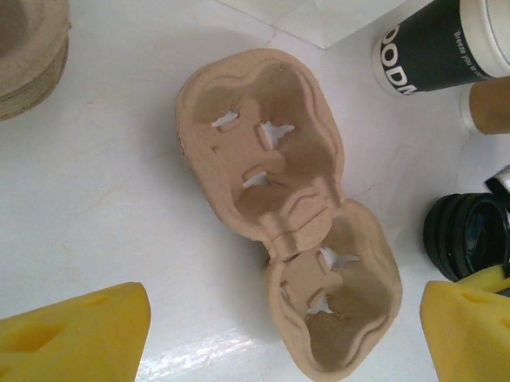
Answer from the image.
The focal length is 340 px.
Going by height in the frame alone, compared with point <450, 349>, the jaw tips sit higher.
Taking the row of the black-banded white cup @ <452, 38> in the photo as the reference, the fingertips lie below it.
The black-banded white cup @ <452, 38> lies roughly 0.243 meters from the fingertips.
